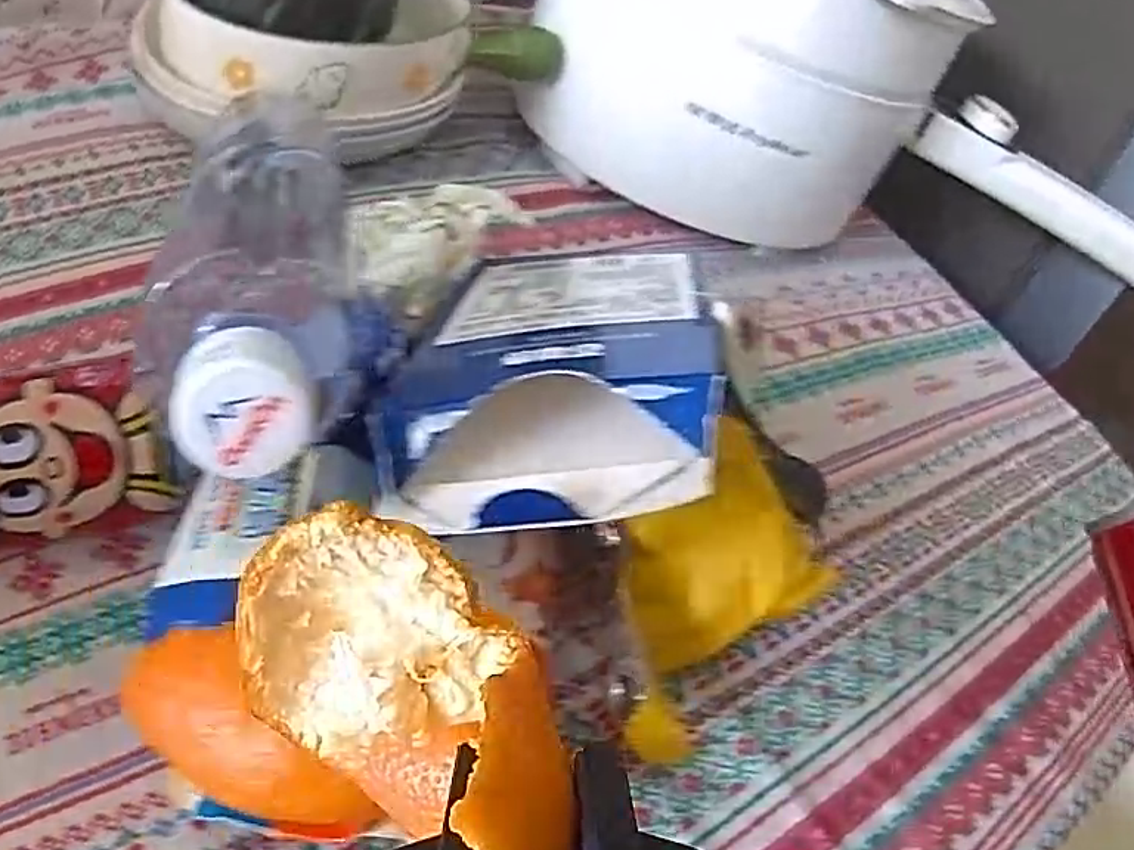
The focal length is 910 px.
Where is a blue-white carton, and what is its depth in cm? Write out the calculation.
Position in the image: (557, 402)
Opposite edges: (371, 406), (722, 376)
Size in the image = sqrt((722 - 371)^2 + (406 - 376)^2) = 352 px
Real size: about 9.3 cm
Depth = focal length * real size / size in the image = 910 * 9.3 / 352 = 24.0 cm
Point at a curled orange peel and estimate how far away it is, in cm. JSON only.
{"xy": [409, 682], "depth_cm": 11.8}
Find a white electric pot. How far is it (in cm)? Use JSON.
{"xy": [749, 47], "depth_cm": 37.1}
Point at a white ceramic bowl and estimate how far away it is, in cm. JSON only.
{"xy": [291, 55], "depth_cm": 33.9}
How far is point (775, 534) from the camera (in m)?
0.29
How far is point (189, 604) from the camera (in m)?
0.21
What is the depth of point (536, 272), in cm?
33.4
